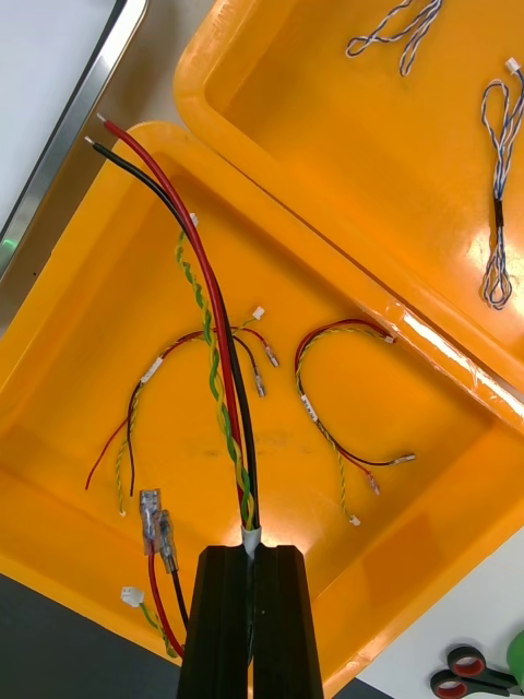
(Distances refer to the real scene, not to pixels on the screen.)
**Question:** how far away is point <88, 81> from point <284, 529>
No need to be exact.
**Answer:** roughly 35 cm

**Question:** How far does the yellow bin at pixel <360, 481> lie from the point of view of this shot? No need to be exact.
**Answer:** roughly 35 cm

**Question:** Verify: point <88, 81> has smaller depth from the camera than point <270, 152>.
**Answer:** yes

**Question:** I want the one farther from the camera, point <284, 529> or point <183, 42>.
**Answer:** point <284, 529>

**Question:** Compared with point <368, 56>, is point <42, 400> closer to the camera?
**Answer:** no

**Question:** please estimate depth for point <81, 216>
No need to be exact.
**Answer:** roughly 22 cm

